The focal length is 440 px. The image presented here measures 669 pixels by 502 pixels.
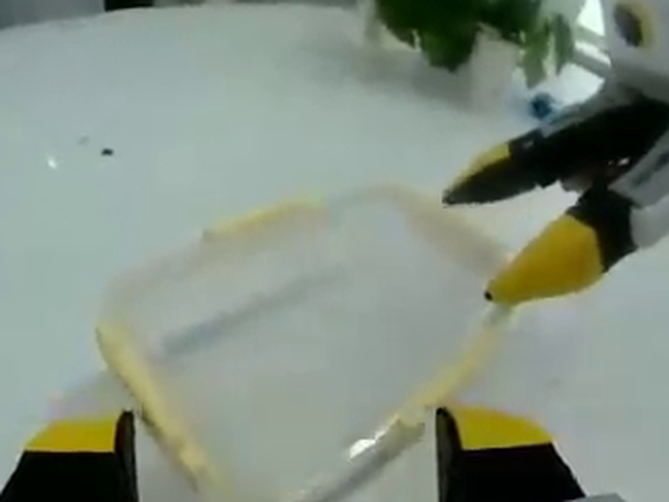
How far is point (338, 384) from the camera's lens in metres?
0.226

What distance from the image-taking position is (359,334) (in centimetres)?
25.3

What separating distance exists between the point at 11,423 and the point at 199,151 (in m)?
0.284

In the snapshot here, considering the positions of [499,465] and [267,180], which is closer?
[499,465]

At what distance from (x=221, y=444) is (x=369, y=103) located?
483mm

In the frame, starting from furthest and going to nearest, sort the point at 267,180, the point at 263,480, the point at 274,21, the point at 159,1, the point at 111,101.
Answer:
the point at 159,1
the point at 274,21
the point at 111,101
the point at 267,180
the point at 263,480

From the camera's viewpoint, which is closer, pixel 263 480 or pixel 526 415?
pixel 263 480

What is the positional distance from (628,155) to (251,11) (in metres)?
0.993

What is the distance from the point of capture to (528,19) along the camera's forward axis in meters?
0.580

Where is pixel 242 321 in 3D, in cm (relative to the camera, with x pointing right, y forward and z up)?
(-5.1, 24.3, -4.0)

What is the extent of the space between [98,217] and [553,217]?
0.422 meters

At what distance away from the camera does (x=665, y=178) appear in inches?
5.96

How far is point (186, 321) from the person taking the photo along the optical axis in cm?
23.2

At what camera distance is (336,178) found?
0.391 m

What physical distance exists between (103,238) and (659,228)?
0.315 metres

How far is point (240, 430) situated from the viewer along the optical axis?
0.635 ft

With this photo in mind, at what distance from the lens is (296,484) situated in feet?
0.587

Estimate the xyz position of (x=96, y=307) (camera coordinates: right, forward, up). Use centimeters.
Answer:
(-13.3, 22.4, -3.4)

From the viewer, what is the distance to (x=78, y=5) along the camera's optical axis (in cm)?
68.7

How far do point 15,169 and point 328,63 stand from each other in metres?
0.521

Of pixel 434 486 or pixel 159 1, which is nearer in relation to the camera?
pixel 434 486

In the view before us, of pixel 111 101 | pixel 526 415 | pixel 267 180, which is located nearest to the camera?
pixel 526 415

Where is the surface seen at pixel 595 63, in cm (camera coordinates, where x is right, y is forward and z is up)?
(208.6, 281.1, 138.7)
